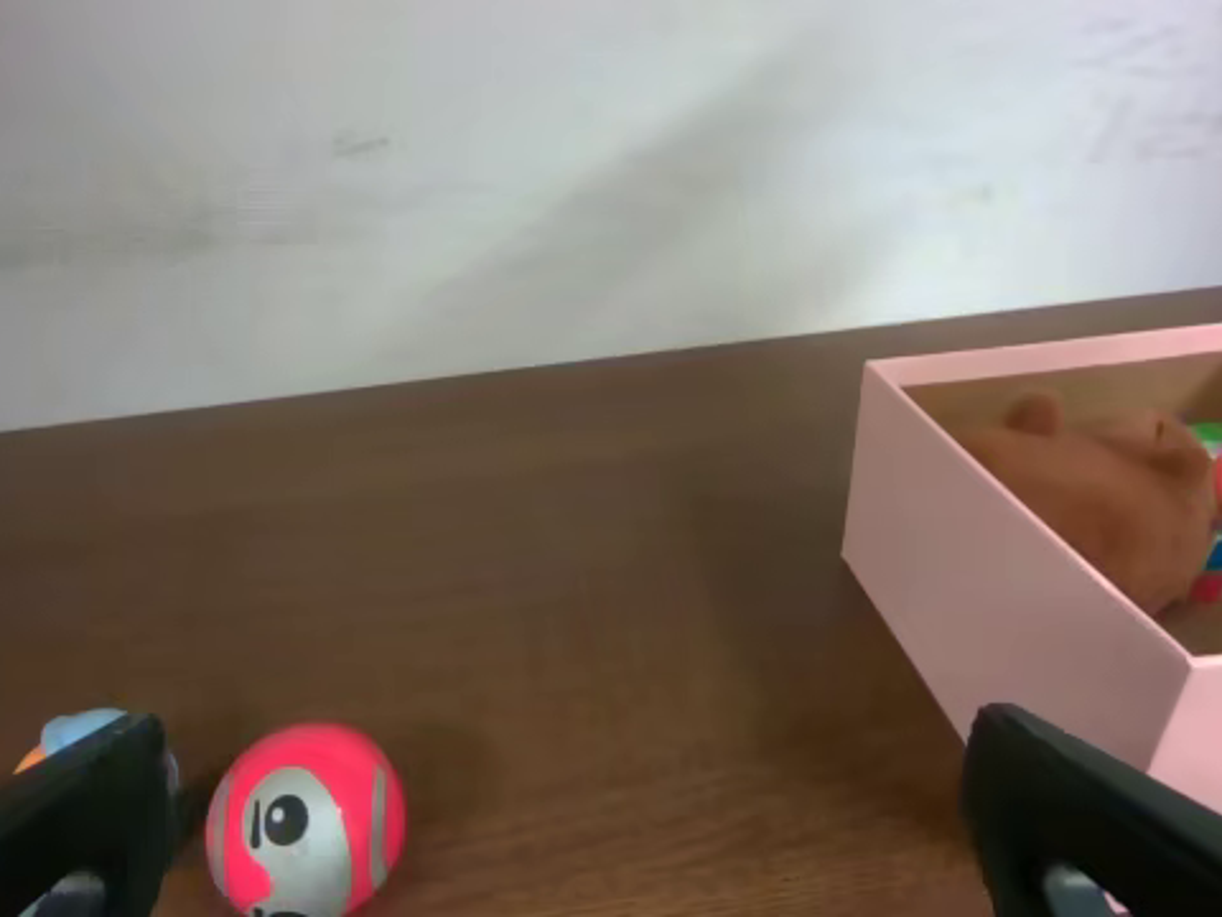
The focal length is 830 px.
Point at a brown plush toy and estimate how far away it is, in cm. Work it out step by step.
Position in the image: (1111, 475)
Edges: (1028, 395), (1205, 556)
Size in pixels = √((1205 - 1028)² + (556 - 395)²) = 239 px
Physical size ≈ 8.9 cm
Distance = focal length × physical size / size in pixels = 830 × 8.9 / 239 = 30.9 cm
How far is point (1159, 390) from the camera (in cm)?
35.8
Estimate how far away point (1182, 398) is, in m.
0.360
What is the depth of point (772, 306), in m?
0.641
